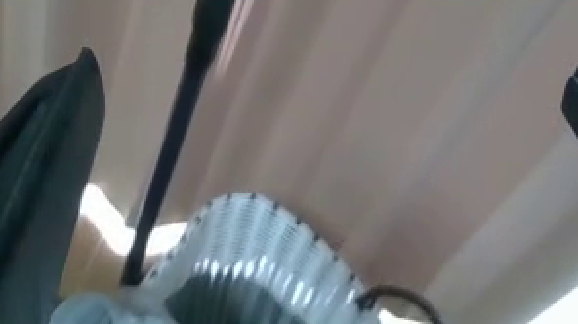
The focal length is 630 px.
camera depth of the surface at <227, 141> (m): 1.08
depth to the surface at <237, 108> (m): 1.02
line length the surface at <237, 108> to the surface at <227, 141> (m): 0.08
viewer distance to the surface at <403, 190> (m): 1.15
the surface at <457, 151> vs the surface at <309, 287> nearer: surface at <309, 287>
